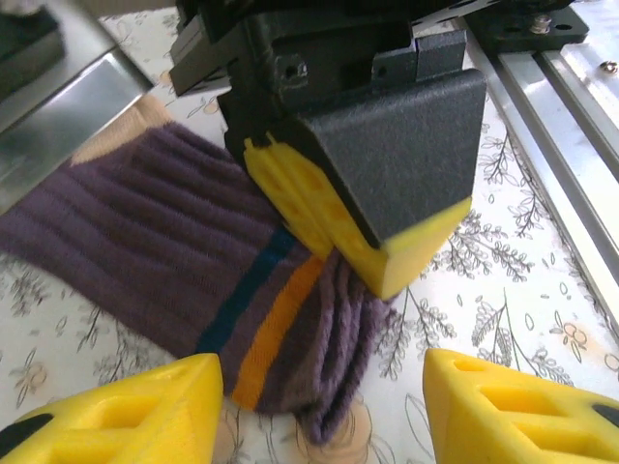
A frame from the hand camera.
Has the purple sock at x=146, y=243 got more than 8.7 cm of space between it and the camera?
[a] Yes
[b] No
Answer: [a] Yes
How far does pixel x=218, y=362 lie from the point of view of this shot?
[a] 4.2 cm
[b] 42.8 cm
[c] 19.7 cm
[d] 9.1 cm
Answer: [d] 9.1 cm
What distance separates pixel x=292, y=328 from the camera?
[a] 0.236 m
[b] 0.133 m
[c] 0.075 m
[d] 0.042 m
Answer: [b] 0.133 m
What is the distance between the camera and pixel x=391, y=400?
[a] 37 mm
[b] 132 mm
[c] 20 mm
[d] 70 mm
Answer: [b] 132 mm
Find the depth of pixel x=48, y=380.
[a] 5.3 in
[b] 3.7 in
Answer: [a] 5.3 in
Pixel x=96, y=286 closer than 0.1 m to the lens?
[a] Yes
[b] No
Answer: [b] No
